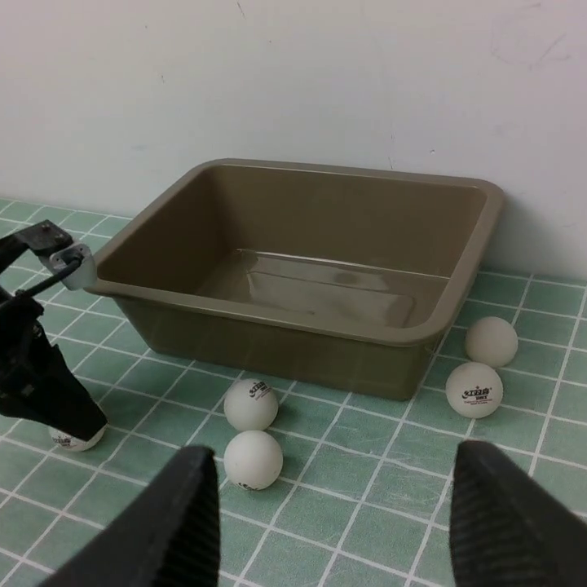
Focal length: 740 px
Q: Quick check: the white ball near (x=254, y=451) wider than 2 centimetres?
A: Yes.
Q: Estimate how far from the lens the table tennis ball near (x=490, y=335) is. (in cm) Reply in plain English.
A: It's roughly 56.0 centimetres from the lens.
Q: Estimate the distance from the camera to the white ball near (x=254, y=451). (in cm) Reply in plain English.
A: Estimated at 49.8 centimetres.
